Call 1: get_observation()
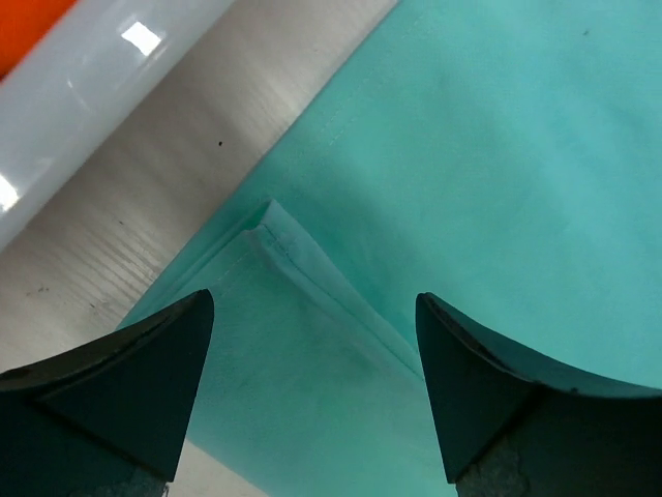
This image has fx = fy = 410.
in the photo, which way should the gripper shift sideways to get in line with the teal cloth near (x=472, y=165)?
right
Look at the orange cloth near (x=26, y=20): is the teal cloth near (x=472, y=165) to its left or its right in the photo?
right
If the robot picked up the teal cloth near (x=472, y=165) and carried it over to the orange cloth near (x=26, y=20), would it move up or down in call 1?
up
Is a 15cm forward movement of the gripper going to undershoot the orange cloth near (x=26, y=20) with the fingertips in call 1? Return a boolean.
false
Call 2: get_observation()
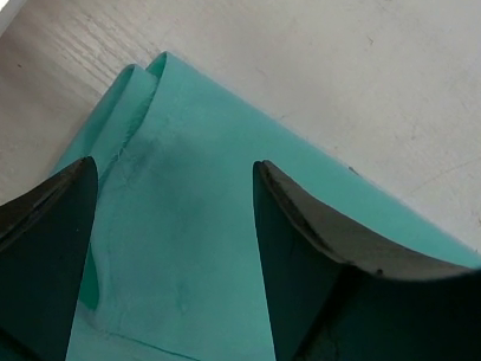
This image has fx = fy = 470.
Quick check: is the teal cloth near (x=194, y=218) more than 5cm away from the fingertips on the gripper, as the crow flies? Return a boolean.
true
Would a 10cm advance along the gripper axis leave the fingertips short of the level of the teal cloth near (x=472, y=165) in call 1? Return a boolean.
false
